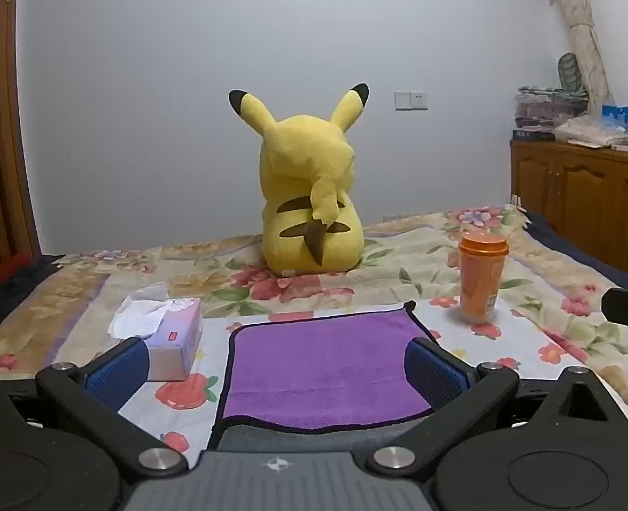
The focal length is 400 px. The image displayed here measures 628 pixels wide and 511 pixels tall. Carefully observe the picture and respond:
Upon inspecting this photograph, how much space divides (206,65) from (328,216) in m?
1.274

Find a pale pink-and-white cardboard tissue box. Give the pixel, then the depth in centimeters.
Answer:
(171, 344), 48.2 centimeters

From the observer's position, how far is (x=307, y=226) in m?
0.853

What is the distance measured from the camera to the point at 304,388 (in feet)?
1.542

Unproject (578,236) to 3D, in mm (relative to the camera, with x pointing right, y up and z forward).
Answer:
(1216, 79, 1531)

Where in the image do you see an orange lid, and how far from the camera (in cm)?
(483,242), 57.2 cm

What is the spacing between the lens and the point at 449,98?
1876mm

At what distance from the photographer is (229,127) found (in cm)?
178.4

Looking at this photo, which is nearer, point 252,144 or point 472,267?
point 472,267

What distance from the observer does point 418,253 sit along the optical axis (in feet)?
3.259

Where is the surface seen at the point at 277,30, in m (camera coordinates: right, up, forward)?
(-0.155, 1.072, 1.675)

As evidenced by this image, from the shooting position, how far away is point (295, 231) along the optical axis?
2.872 ft

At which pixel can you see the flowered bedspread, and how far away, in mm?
(559, 360), 476 mm

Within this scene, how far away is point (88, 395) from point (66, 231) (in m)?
2.139

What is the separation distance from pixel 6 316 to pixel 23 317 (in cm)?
4.1

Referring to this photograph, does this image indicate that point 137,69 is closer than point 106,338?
No

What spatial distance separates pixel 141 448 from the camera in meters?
0.060

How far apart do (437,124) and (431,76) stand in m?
0.252

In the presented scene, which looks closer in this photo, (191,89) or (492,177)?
(191,89)

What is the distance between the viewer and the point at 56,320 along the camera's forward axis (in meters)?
0.648
